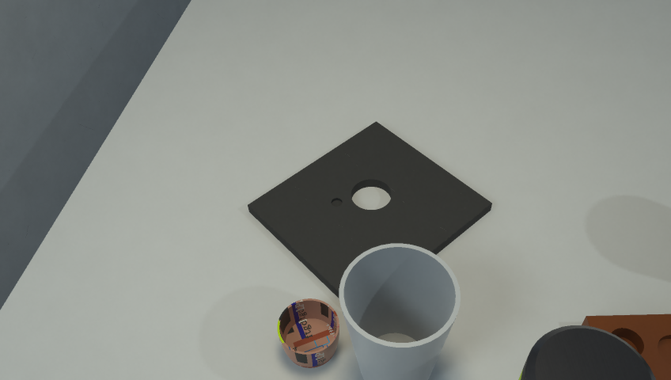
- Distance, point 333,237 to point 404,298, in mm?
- 105 mm.
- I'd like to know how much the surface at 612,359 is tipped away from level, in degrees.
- 0°.
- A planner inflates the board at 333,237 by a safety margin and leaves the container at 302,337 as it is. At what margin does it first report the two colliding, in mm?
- 20 mm.
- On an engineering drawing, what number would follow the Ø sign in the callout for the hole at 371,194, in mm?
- 36 mm.
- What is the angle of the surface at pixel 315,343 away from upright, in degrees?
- 90°.
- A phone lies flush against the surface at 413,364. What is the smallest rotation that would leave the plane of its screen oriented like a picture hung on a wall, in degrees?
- 7°.
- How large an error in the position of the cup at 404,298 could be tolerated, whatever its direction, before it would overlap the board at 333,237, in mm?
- 19 mm.
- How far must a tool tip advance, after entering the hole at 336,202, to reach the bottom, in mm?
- 3 mm.
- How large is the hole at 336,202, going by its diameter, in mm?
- 10 mm.
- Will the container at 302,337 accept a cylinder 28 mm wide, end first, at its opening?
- Yep.
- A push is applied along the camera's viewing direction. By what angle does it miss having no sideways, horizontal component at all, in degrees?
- 41°.
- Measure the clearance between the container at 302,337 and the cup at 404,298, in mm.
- 13 mm.
